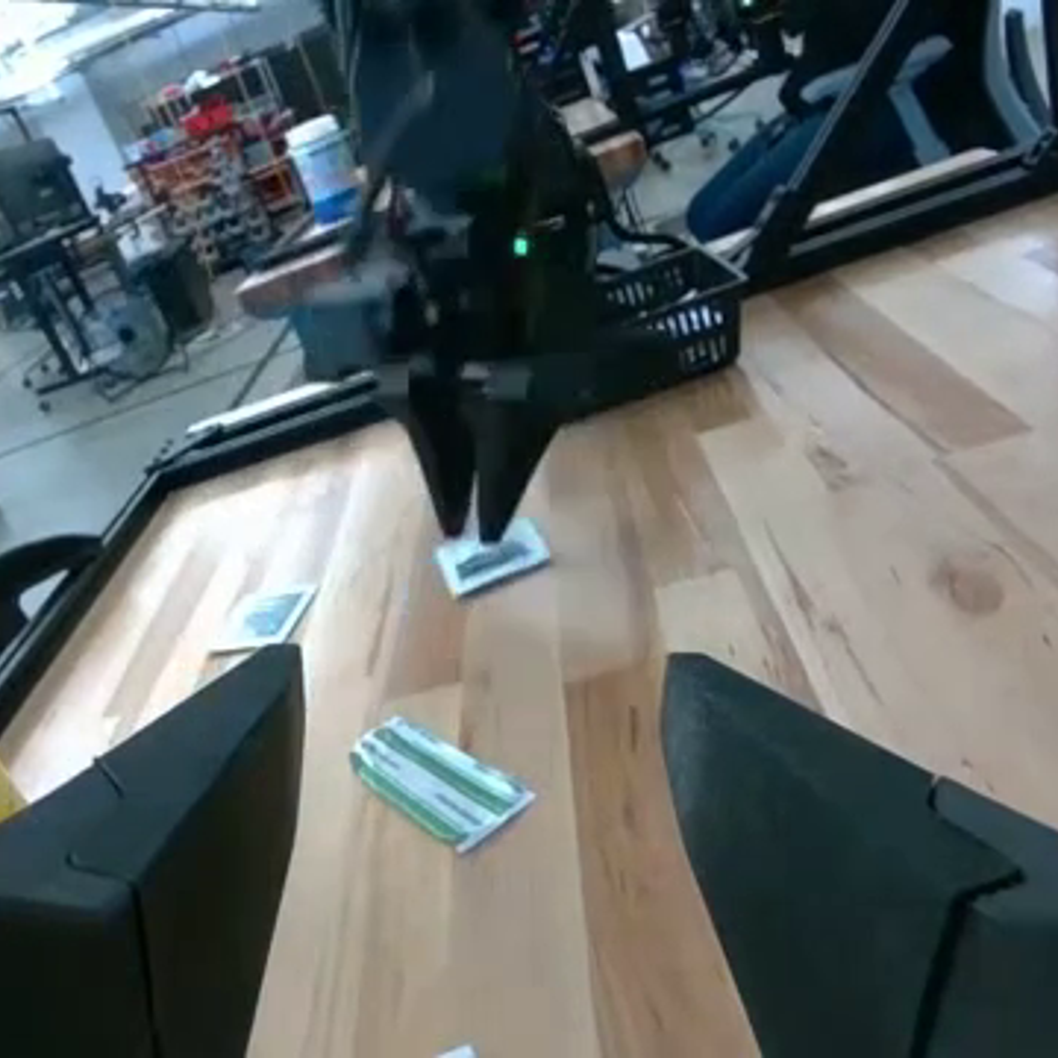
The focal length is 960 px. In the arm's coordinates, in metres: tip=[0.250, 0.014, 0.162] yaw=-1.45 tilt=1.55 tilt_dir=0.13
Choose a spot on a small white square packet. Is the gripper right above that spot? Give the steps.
Small white square packet: pixel (489, 559)
Spot straight below the gripper: below the picture
Error right in the picture ≈ -0.025 m
Error up in the picture ≈ 0.374 m
Picture right, in the arm's axes = (cos(yaw), sin(yaw)) = (cos(-1.45), sin(-1.45)) = (0.121, -0.993)
Picture up, in the arm's axes = (-sin(yaw), cos(yaw)) = (0.993, 0.121)
Move = error right × picture right + error up × picture up = -0.025 × (0.121, -0.993) + 0.374 × (0.993, 0.121) = (0.368, 0.070) m
Goal = tip + move = (0.250, 0.014) + (0.368, 0.070) = (0.618, 0.084) m
Distance to move = √(0.368² + 0.070²) = 0.375 m
Lined up (within 0.02 m)? 0.375 ≥ 0.02, so no
